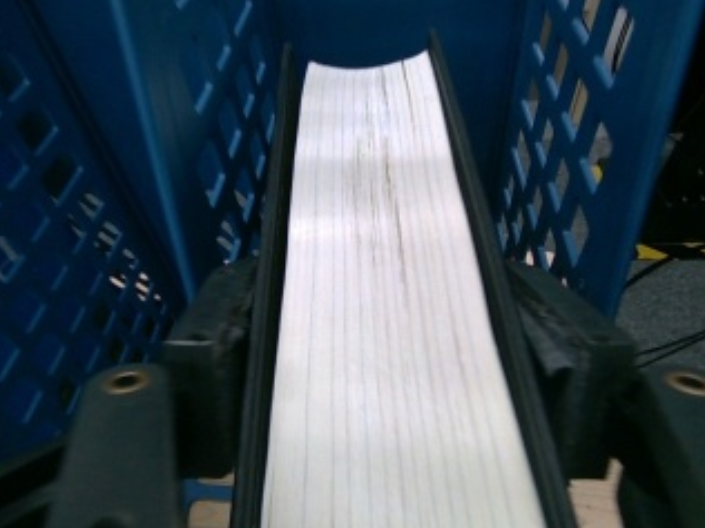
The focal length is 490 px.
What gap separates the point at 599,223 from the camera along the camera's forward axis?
99 mm

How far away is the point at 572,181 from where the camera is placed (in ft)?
0.373

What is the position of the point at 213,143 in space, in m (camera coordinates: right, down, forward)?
(-0.031, -0.027, 0.108)

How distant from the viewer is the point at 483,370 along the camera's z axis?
76 mm

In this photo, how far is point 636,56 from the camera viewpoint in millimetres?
83

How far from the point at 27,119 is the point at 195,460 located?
0.147 meters

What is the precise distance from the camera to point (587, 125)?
0.340 ft

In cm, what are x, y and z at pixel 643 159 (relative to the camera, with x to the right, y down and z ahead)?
(4.8, -1.7, 8.2)

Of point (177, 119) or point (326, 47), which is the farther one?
point (326, 47)

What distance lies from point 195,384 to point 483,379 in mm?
43

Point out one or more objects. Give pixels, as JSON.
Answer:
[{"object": "mesh divider", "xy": [7, 197]}]

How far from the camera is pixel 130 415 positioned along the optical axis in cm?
6.1

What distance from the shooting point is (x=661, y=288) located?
1067 mm

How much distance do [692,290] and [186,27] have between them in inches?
48.62

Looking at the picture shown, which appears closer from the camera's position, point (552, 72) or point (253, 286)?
point (253, 286)

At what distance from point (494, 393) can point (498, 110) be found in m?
0.129

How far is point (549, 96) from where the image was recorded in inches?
5.10

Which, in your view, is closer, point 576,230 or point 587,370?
point 587,370
